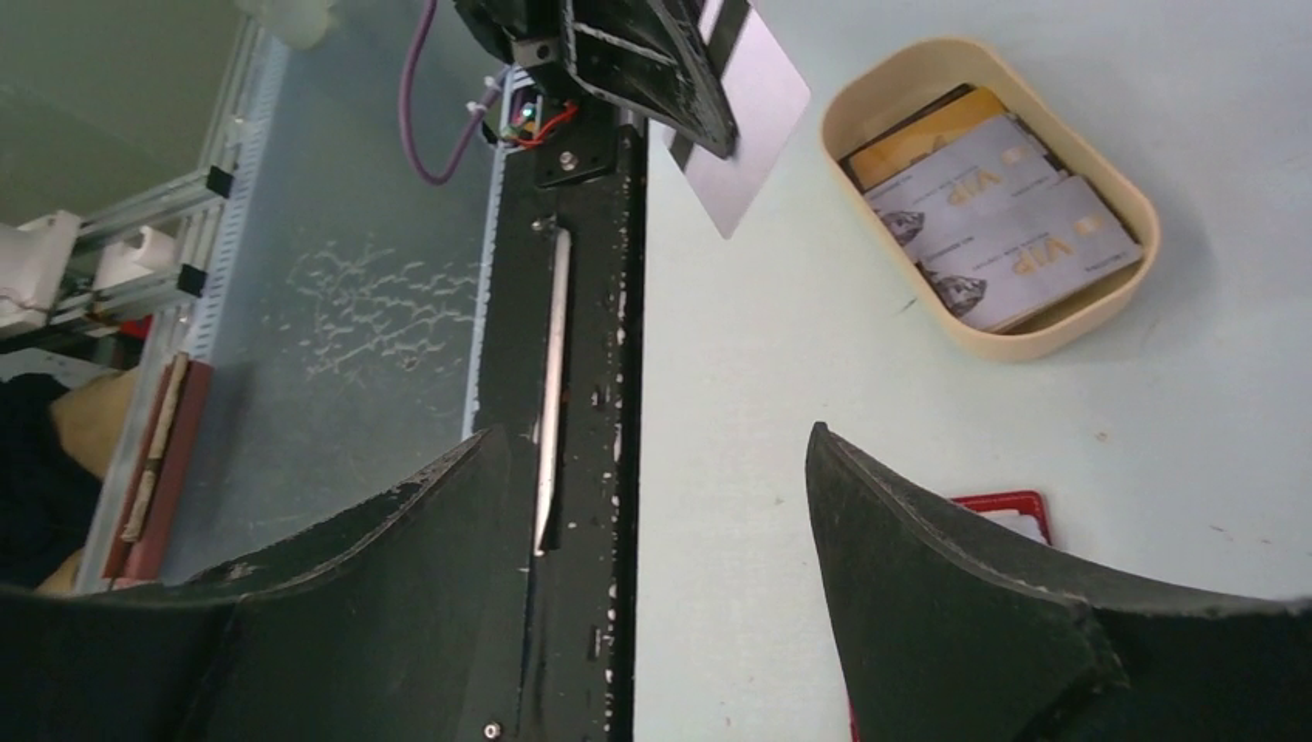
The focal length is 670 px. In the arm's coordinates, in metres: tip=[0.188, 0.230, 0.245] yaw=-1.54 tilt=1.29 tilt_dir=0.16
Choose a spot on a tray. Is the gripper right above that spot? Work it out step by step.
Tray: pixel (990, 217)
Spot straight below the gripper: (839, 553)
Offset right in the image ≈ 0.099 m
Offset up in the image ≈ 0.162 m
Image right, in the arm's axes = (cos(yaw), sin(yaw)) = (cos(-1.54), sin(-1.54)) = (0.031, -1.000)
Image up, in the arm's axes = (-sin(yaw), cos(yaw)) = (1.000, 0.031)
Move = offset right × image right + offset up × image up = 0.099 × (0.031, -1.000) + 0.162 × (1.000, 0.031) = (0.165, -0.094) m
Goal = tip + move = (0.188, 0.230) + (0.165, -0.094) = (0.353, 0.136) m
Distance to move = √(0.165² + (-0.094)²) = 0.190 m
Lined up (within 0.02 m)? 0.190 ≥ 0.02, so no
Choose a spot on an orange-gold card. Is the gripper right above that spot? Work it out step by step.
Orange-gold card: pixel (929, 132)
Spot straight below the gripper: (839, 553)
Offset right in the image ≈ 0.077 m
Offset up in the image ≈ 0.232 m
Image right, in the arm's axes = (cos(yaw), sin(yaw)) = (cos(-1.54), sin(-1.54)) = (0.031, -1.000)
Image up, in the arm's axes = (-sin(yaw), cos(yaw)) = (1.000, 0.031)
Move = offset right × image right + offset up × image up = 0.077 × (0.031, -1.000) + 0.232 × (1.000, 0.031) = (0.234, -0.070) m
Goal = tip + move = (0.188, 0.230) + (0.234, -0.070) = (0.422, 0.160) m
Distance to move = √(0.234² + (-0.070)²) = 0.244 m
Lined up (within 0.02 m)? 0.244 ≥ 0.02, so no
